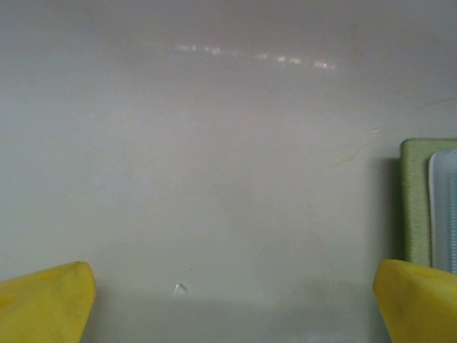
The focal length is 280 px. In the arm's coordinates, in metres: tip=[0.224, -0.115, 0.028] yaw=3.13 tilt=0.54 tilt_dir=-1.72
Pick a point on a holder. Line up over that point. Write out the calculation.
Holder: at (415, 200)
Going straight down, the gripper lands at: (230, 264)
Gap right in the picture ~ 0.070 m
Gap up in the picture ~ 0.024 m
Picture right, in the arm's axes = (cos(yaw), sin(yaw)) = (cos(3.13), sin(3.13)) = (-1.000, 0.012)
Picture up, in the arm's axes = (-sin(yaw), cos(yaw)) = (-0.012, -1.000)
Move = gap right * picture right + gap up * picture up = 0.070 * (-1.000, 0.012) + 0.024 * (-0.012, -1.000) = (-0.070, -0.023) m
New position = tip + move = (0.224, -0.115) + (-0.070, -0.023) = (0.154, -0.138) m
Distance to move = sqrt((-0.070)**2 + (-0.023)**2) = 0.074 m
Lined up already (within 0.02 m)? 0.074 >= 0.02, so no
